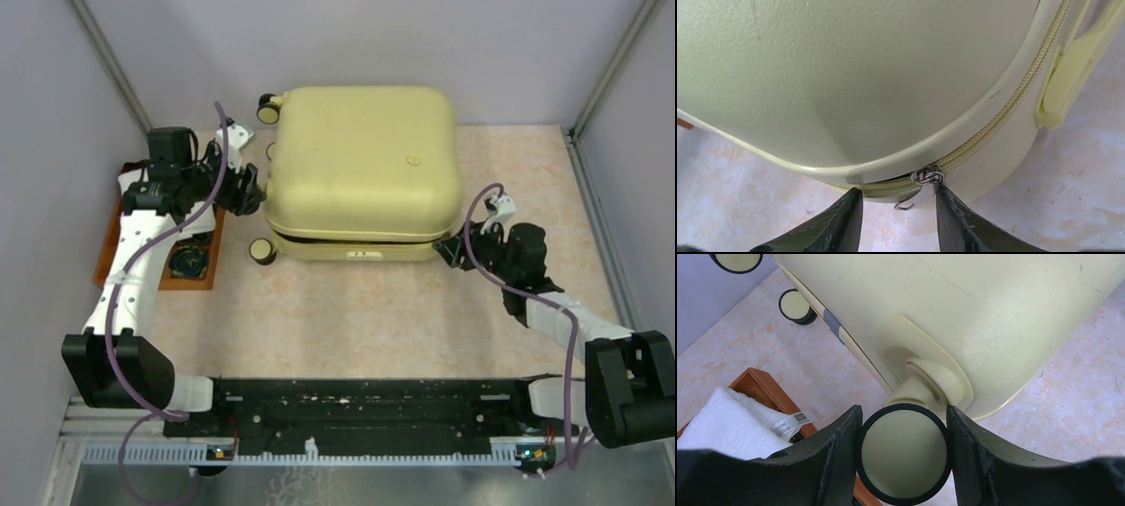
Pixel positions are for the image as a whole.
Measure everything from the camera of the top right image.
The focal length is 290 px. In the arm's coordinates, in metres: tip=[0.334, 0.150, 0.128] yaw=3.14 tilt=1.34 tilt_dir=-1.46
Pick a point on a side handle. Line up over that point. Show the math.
Side handle: at (1072, 63)
Where the gripper would land: (899, 192)
Gap right in the picture ≈ 0.093 m
Gap up in the picture ≈ 0.059 m
Picture right, in the arm's axes = (cos(yaw), sin(yaw)) = (cos(3.14), sin(3.14)) = (-1.000, 0.002)
Picture up, in the arm's axes = (-sin(yaw), cos(yaw)) = (-0.002, -1.000)
Move = gap right × picture right + gap up × picture up = 0.093 × (-1.000, 0.002) + 0.059 × (-0.002, -1.000) = (-0.093, -0.059) m
New position = tip + move = (0.334, 0.150) + (-0.093, -0.059) = (0.241, 0.091) m
Distance to move = √((-0.093)² + (-0.059)²) = 0.110 m
Lined up already (within 0.02 m)? 0.110 ≥ 0.02, so no
